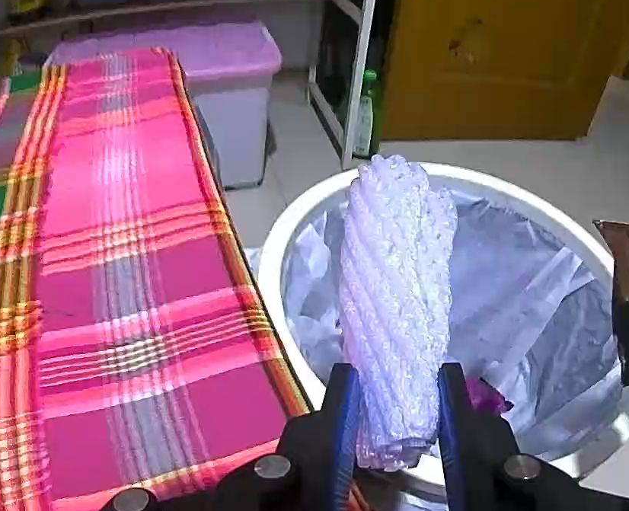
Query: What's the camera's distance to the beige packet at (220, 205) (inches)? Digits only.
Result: Not in the image.
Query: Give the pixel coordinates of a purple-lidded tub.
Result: (229, 103)
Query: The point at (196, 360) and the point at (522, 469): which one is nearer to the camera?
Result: point at (522, 469)
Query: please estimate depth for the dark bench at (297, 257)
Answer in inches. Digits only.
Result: Not in this picture.
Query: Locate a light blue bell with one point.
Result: Not in this picture.
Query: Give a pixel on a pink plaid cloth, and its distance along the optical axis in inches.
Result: (116, 256), 8.8 inches
